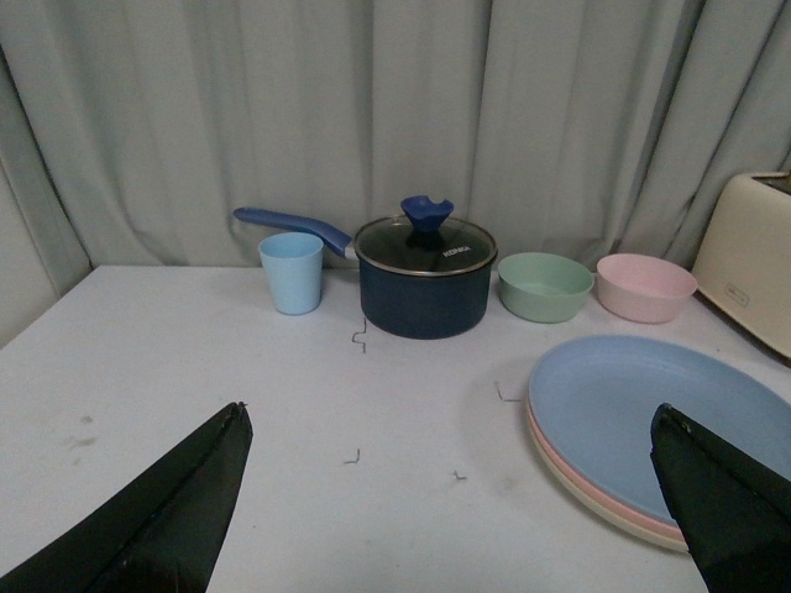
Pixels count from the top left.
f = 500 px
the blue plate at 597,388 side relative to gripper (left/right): right
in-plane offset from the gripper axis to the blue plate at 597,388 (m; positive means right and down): 0.189, 0.242
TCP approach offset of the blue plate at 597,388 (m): 0.296
